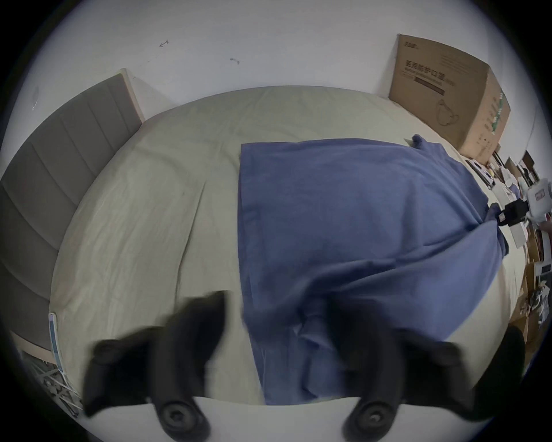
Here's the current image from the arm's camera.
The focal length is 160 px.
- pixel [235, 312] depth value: 0.132 m
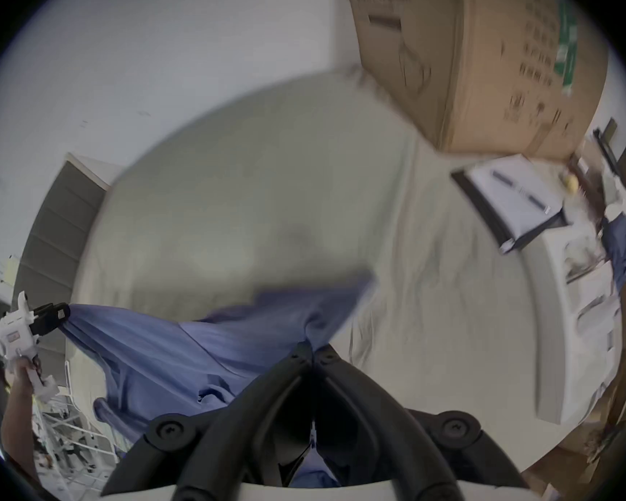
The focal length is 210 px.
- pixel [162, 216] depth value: 0.449 m
